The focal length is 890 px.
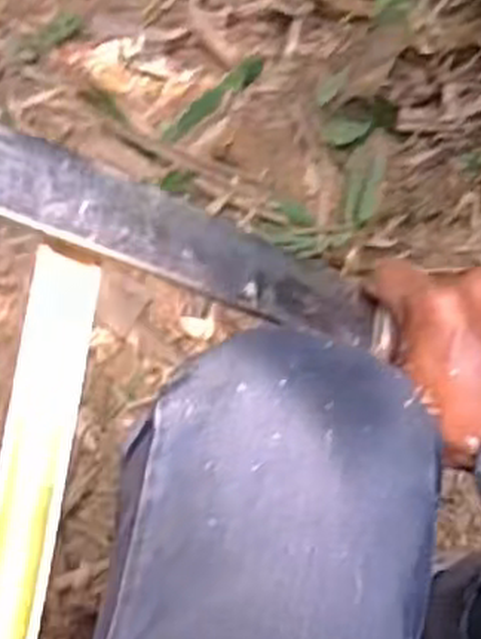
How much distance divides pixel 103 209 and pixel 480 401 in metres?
0.181

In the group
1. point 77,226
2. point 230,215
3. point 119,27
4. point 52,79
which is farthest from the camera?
point 119,27

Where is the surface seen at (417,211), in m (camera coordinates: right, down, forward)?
(0.249, -0.147, 1.311)

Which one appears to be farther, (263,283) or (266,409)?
(263,283)

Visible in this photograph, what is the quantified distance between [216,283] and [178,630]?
0.494ft

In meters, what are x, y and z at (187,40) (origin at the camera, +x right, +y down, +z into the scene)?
(-0.104, -0.528, 1.834)

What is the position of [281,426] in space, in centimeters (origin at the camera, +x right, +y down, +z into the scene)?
(1.5, 3.9, 32.6)

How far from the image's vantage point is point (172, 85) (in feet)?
5.664

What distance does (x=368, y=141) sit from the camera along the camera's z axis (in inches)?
56.98

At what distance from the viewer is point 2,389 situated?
1127 millimetres

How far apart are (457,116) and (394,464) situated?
3.575 feet

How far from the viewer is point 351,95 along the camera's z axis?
55.06 inches

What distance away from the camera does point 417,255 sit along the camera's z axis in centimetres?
118.1

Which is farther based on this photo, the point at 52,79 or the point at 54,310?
the point at 52,79

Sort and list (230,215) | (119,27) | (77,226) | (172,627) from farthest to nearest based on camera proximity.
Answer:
(119,27)
(230,215)
(77,226)
(172,627)

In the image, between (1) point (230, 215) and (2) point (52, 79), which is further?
(2) point (52, 79)

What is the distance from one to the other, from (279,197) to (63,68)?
66.4cm

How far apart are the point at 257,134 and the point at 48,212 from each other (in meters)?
1.211

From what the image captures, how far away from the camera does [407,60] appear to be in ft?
4.875

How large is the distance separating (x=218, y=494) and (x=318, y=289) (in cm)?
13.0

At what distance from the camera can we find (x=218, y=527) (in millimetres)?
320

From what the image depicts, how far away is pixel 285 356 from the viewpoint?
0.350m

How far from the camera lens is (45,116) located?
5.753 ft
